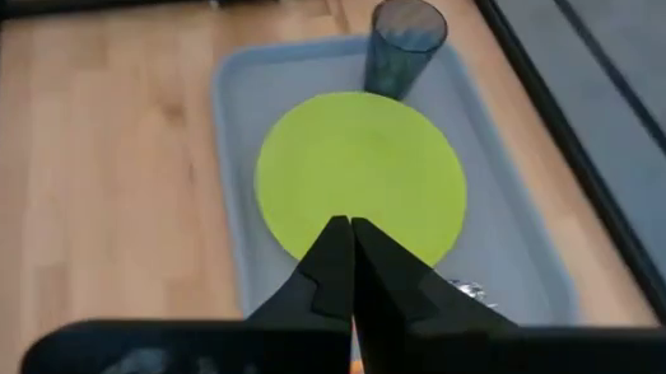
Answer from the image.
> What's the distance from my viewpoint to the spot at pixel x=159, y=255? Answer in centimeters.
The camera is 43.7 cm from the spot at pixel x=159, y=255.
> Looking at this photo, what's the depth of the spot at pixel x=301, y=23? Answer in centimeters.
It's roughly 60.9 cm from the lens.
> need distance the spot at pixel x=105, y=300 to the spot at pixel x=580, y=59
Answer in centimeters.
Looks like 219.4 cm.
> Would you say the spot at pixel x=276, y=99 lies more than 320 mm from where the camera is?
yes
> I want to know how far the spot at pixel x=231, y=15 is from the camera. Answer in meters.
Roughly 0.597 m from the viewpoint.
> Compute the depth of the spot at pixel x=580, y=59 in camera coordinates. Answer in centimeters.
I'd estimate 195.7 cm.
